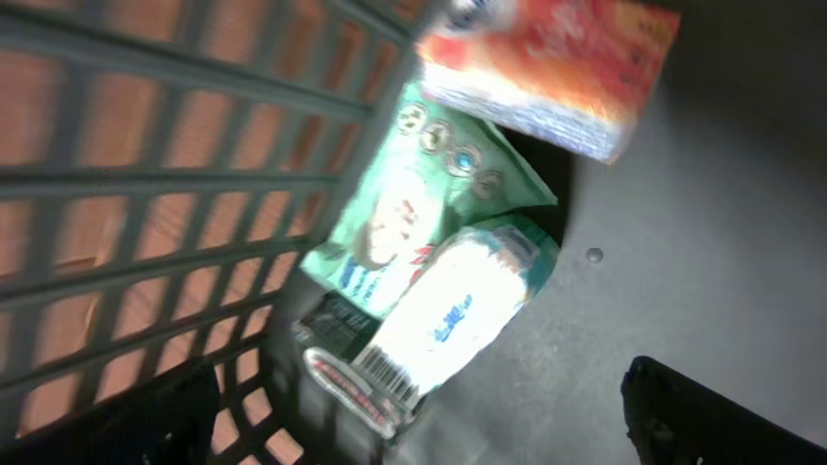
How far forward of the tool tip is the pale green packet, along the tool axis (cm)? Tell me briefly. 8.0 cm along the approach axis.
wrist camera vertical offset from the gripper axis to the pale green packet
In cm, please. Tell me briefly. Should be 2.2 cm up.
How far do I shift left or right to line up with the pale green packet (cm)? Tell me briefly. Roughly 1.3 cm to the right.
